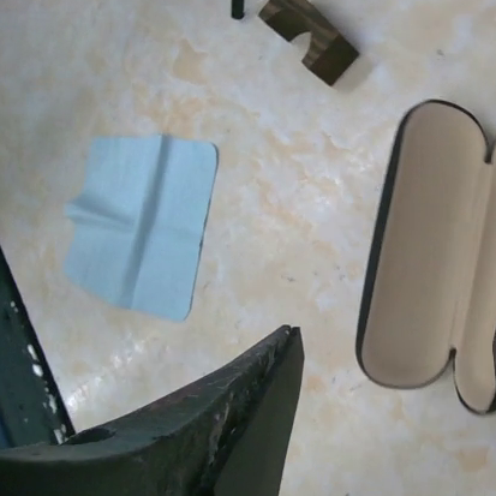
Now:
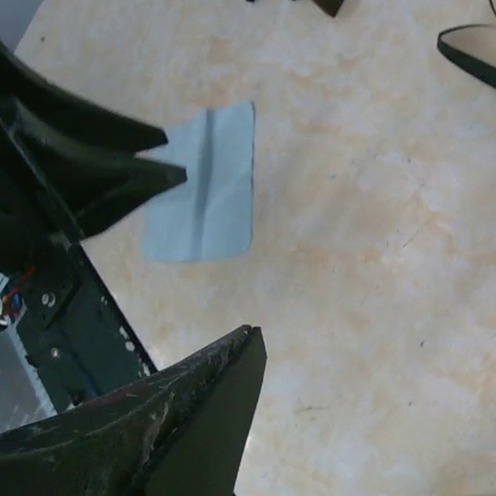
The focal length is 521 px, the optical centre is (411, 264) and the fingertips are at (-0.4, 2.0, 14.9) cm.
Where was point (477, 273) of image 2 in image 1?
[417, 449]
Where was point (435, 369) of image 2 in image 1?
out of view
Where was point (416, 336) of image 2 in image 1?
[341, 486]
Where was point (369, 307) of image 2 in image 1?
[301, 438]
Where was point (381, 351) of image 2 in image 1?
[304, 485]
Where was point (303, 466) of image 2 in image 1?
out of view
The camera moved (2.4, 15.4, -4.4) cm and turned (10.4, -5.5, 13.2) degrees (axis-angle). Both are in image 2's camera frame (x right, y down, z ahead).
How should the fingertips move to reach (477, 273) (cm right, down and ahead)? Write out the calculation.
Match in image 1: (417, 449)
Lens distortion: small
Without the rotation = (417, 449) rotated by (-10.4, 5.5, -13.2) degrees = (528, 553)
Disparity in y = 553 - 273 = 280 px
Pixels from centre = 553 - 264 = 289 px
Depth = (focal length * move down - pixels from centre * move ahead) / disparity = (521 * 15.4 - 289 * (-4.4)) / 280 = (8023.4 - (-1271.6)) / 280 = 9295 / 280 = 33.2 cm
Right of the camera = (x - centre x) * depth / focal length = (477 - 411) * 33.2 / 521 = 4.2 cm
Down from the camera = (y - centre y) * depth / focal length = (273 - 264) * 33.2 / 521 = 0.6 cm
From the fingertips = (right, down, depth) - fingertips = (4.2, 0.6, 33.2) - (-0.4, 2.0, 14.9) = (4.6, -1.4, 18.3) cm
Between the fingers? no
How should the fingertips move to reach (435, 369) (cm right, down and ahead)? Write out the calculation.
Match in image 1: out of view, so can't triangulate
Estimated depth: about 33.5 cm
Right of the camera = (x - centre x) * depth / focal length = (435 - 411) * 33.5 / 521 = 1.5 cm
Down from the camera = (y - centre y) * depth / focal length = (369 - 264) * 33.5 / 521 = 6.8 cm
From the fingertips = (right, down, depth) - fingertips = (1.5, 6.8, 33.5) - (-0.4, 2.0, 14.9) = (1.9, 4.8, 18.6) cm
Between the fingers? no
